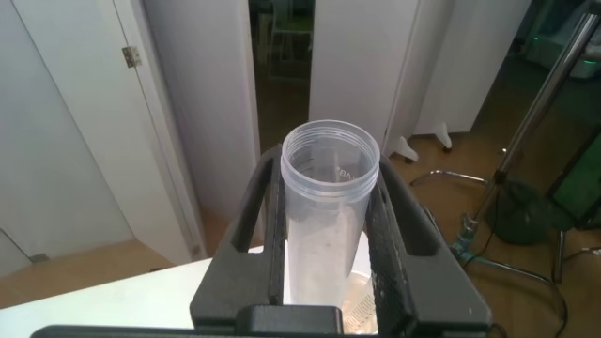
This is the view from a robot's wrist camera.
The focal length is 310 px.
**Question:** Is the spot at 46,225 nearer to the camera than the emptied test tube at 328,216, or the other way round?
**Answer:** emptied test tube at 328,216

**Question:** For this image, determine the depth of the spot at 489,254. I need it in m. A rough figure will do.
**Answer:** 1.3

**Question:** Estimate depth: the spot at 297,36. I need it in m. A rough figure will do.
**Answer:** 2.3

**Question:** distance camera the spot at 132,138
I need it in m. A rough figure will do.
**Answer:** 0.8

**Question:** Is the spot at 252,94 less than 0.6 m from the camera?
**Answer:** no

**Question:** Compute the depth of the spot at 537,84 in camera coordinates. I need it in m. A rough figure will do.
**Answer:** 2.5

